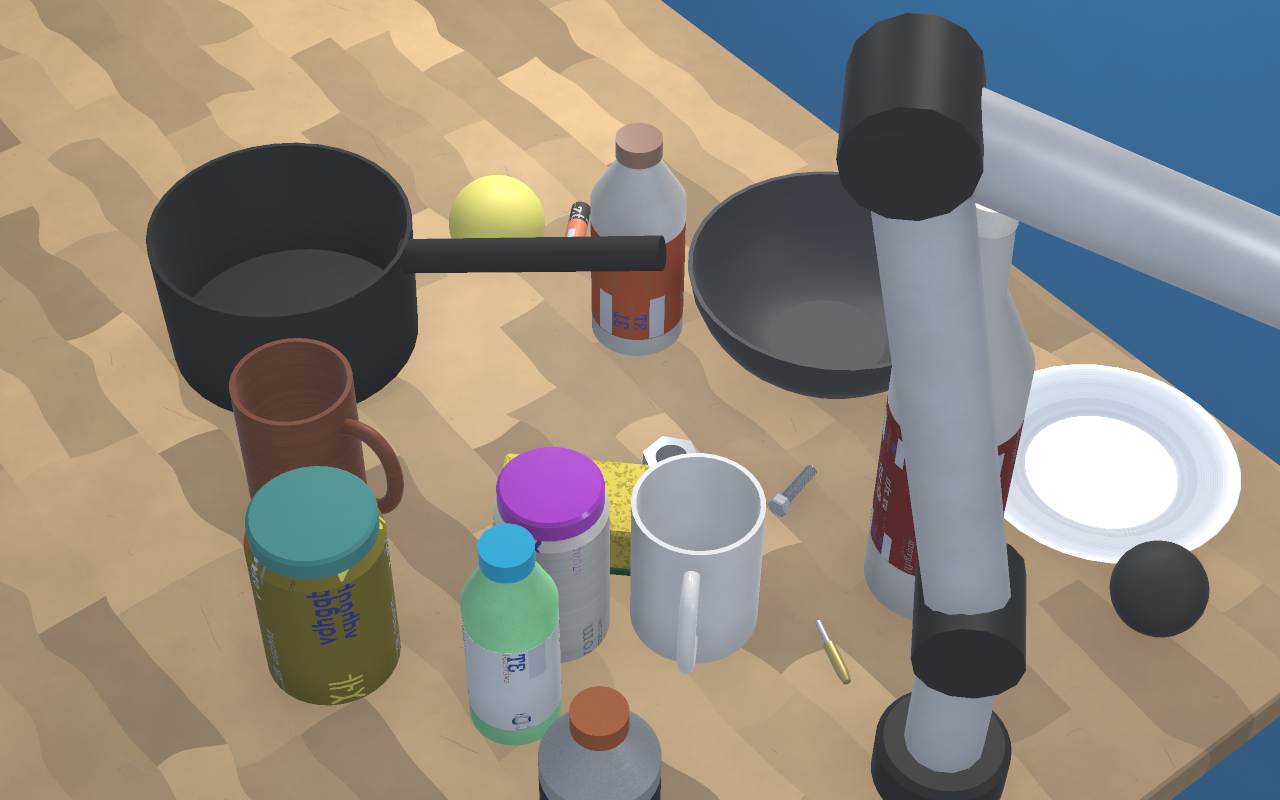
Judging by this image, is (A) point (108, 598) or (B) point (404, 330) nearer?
(A) point (108, 598)

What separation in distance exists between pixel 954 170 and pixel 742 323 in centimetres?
58.3

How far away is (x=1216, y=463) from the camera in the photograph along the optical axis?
127.3 cm

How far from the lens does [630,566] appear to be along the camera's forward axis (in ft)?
3.983

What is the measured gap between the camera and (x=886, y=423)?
1.125m

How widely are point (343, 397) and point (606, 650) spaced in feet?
0.700

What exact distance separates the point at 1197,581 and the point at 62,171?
0.856 m

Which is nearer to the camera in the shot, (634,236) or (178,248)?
(634,236)

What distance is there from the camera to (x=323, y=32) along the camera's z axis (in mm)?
1603

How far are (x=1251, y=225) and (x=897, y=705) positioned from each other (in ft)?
1.284

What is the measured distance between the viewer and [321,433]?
1168mm

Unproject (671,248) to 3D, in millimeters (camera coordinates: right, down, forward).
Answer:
(20, -97, 1295)

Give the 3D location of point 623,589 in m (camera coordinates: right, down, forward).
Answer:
(-0.010, 0.114, 1.215)

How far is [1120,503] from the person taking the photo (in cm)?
126.1

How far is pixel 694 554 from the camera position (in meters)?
1.106

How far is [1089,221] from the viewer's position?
809 mm

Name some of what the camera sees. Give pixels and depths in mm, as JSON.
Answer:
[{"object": "jar", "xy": [564, 536], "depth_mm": 1092}, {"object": "ball", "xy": [1159, 588], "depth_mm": 1155}]
